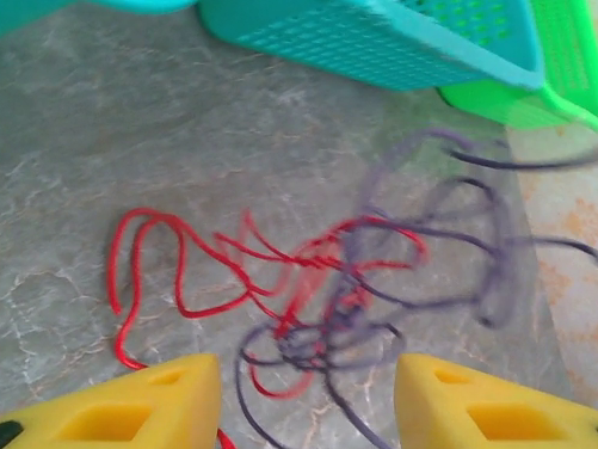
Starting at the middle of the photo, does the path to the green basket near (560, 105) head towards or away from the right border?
Towards
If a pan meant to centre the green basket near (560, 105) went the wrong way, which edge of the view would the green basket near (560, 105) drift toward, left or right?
Right
